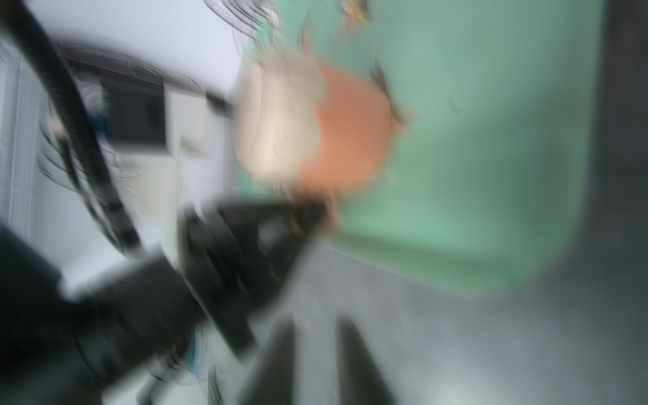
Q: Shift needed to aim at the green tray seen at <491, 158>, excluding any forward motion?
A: 3.6 inches right, 2.1 inches up
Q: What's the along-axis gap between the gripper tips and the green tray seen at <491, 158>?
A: 2.1 inches
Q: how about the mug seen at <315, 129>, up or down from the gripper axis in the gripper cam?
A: up
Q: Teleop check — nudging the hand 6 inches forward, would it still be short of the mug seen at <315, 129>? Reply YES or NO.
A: NO
